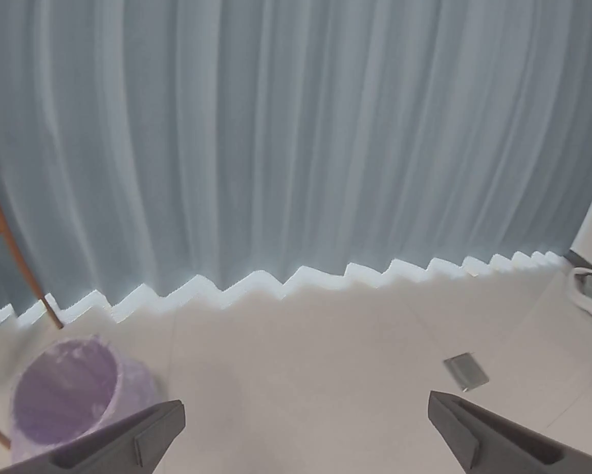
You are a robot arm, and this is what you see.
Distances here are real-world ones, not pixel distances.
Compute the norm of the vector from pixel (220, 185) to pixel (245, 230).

7.5 inches

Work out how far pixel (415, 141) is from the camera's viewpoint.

30.2 inches

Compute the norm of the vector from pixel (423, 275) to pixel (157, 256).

40.0 inches

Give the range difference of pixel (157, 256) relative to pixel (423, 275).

-11.9 inches

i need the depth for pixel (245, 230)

33.2 inches

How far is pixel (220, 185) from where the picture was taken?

27.5 inches

